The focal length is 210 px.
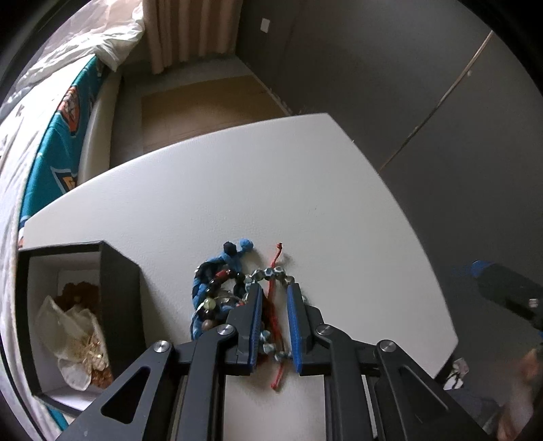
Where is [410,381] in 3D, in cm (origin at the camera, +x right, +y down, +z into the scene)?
(4.8, 5.1, 4.8)

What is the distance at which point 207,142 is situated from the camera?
0.195 m

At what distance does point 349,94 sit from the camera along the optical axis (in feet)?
1.824

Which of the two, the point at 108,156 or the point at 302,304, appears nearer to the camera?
the point at 302,304

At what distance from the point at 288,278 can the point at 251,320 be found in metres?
0.072

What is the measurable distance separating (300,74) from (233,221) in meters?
0.887

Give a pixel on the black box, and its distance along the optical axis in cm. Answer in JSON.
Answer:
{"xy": [120, 288], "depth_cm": 10.2}

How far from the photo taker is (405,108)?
0.410 meters

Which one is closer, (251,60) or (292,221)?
(292,221)

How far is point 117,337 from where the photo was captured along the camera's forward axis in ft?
0.272

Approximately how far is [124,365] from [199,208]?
0.439 feet

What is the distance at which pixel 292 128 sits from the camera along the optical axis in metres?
0.224

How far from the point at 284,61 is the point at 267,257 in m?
1.032

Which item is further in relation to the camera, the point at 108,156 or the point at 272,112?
the point at 272,112

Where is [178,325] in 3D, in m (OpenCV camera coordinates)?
(-0.069, 0.066, 0.132)

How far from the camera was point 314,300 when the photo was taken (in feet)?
0.521

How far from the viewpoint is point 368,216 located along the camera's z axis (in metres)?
0.197

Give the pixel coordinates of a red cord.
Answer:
(269, 296)

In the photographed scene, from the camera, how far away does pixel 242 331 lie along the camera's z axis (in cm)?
7.9
